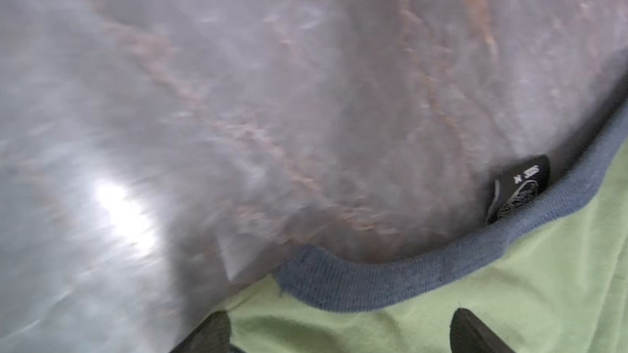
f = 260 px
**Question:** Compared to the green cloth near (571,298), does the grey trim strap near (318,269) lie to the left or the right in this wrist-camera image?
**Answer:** left

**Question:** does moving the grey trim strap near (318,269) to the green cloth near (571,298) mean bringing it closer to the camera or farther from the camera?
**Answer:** farther

